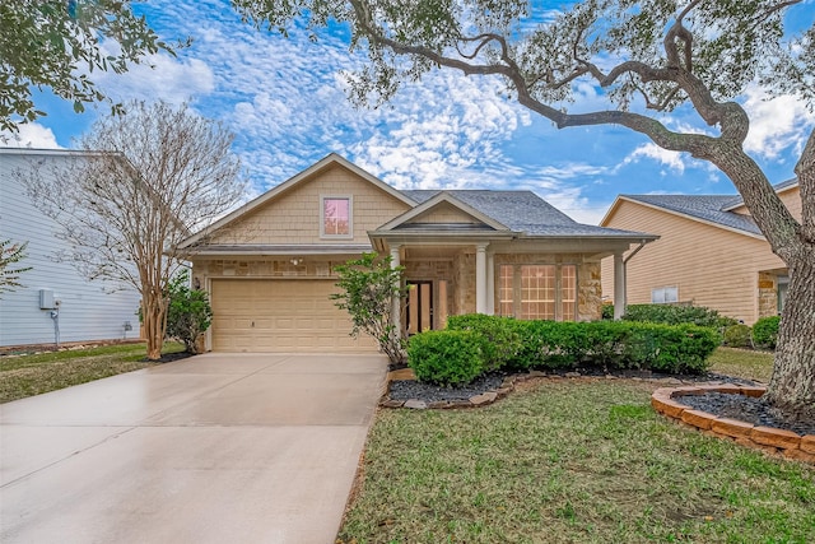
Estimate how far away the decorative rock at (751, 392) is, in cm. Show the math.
Edges: (739, 390), (766, 391)
Physical span ~ 31.7 cm
Span in the image = sqrt((766 - 739)**2 + (391 - 390)**2) = 27 px
Focal length ~ 410 px
Depth = focal length * physical span / span in the image = 410 * 31.7 / 27 = 481.4 cm
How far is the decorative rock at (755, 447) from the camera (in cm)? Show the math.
Edges: (736, 439), (780, 455)
Physical span ~ 41.2 cm
Span in the image = sqrt((780 - 736)**2 + (455 - 439)**2) = 47 px
Depth = focal length * physical span / span in the image = 410 * 41.2 / 47 = 359.4 cm
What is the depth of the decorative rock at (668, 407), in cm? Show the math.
Edges: (650, 398), (683, 410)
Physical span ~ 37.8 cm
Span in the image = sqrt((683 - 650)**2 + (410 - 398)**2) = 35 px
Depth = focal length * physical span / span in the image = 410 * 37.8 / 35 = 442.8 cm
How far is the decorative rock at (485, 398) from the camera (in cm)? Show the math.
Edges: (470, 403), (498, 393)
Physical span ~ 37.4 cm
Span in the image = sqrt((498 - 470)**2 + (403 - 393)**2) = 30 px
Depth = focal length * physical span / span in the image = 410 * 37.4 / 30 = 511.1 cm
